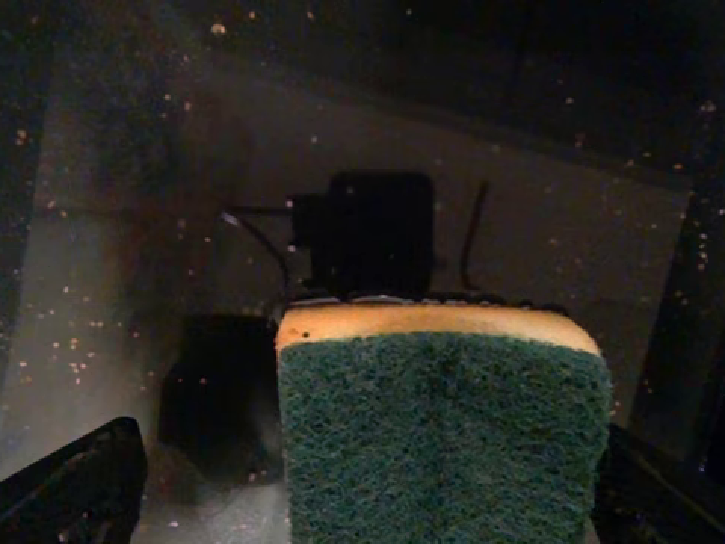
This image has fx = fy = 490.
For the fingertips to meet the sponge, what sideways, vertical and forward/back shift is required? -> right 1.5 cm, up 1.8 cm, back 0.7 cm
